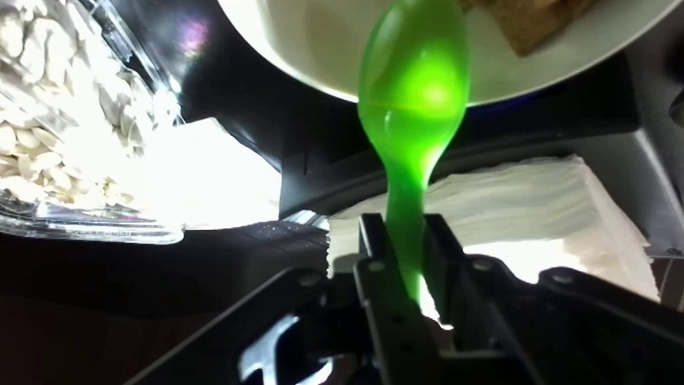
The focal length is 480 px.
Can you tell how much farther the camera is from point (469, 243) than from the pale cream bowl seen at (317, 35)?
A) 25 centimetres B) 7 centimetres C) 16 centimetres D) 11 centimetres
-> D)
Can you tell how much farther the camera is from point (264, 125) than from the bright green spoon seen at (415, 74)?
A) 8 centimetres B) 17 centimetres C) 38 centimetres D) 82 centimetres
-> B)
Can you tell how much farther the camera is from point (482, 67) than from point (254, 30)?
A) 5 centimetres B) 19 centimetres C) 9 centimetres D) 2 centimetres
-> D)
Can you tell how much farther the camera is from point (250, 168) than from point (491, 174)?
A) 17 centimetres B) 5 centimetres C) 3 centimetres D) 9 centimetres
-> D)
